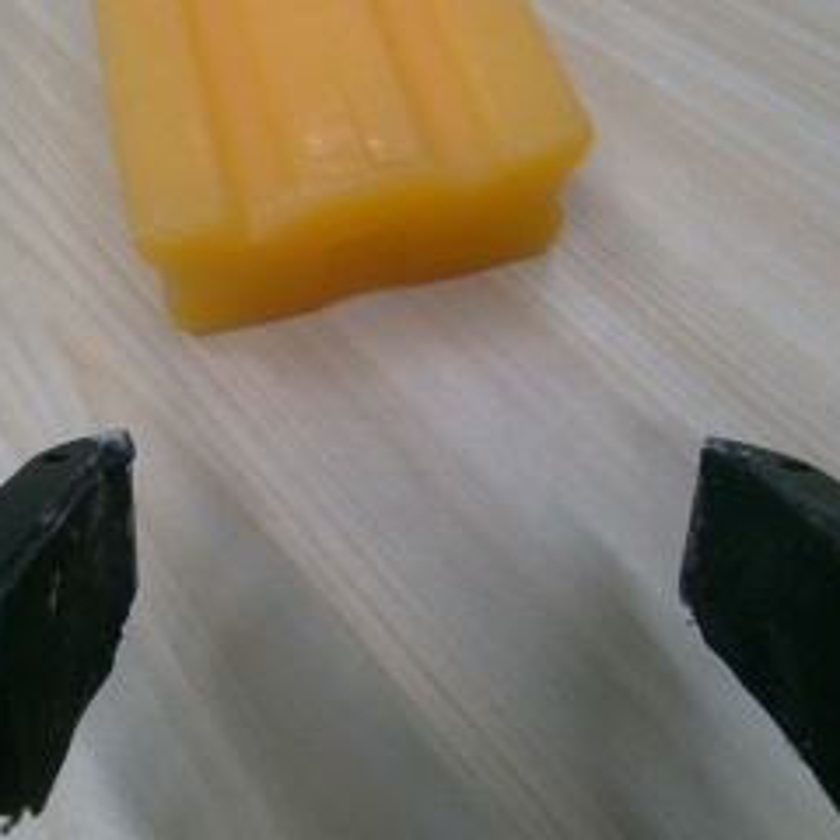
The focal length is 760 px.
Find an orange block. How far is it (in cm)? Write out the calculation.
Location: (330, 134)
Edge pixels: (121, 172), (576, 92)
Span in the image = √((576 − 121)² + (172 − 92)²) = 462 px
Real span ≈ 7.4 cm
Depth = focal length × real span / span in the image = 760 × 7.4 / 462 = 12.2 cm
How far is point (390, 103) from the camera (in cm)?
12.1
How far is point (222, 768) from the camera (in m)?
0.11
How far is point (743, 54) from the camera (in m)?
0.16
